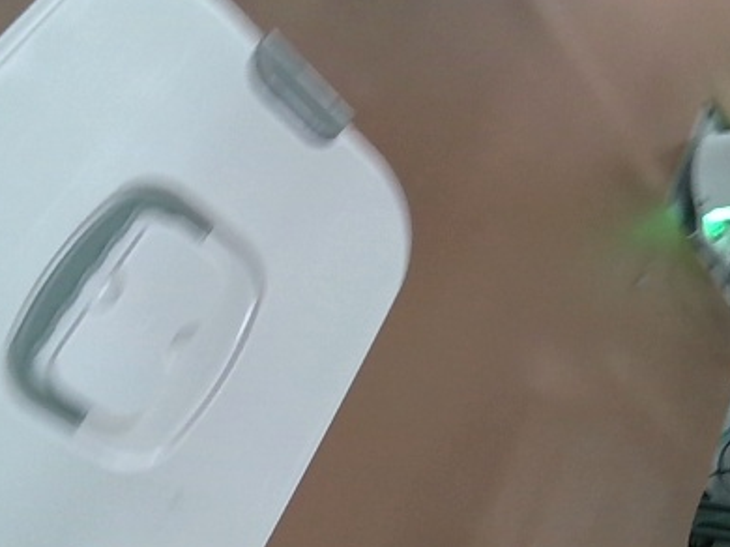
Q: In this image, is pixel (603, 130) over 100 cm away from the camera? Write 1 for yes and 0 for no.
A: 0
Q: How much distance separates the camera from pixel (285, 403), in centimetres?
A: around 38.6 cm
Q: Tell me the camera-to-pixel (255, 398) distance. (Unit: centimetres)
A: around 37.7 cm
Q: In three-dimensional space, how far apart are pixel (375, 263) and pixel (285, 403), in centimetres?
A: around 10.1 cm
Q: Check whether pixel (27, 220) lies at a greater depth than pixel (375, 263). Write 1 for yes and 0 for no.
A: 0
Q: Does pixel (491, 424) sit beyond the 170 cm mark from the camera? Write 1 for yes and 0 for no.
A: 0
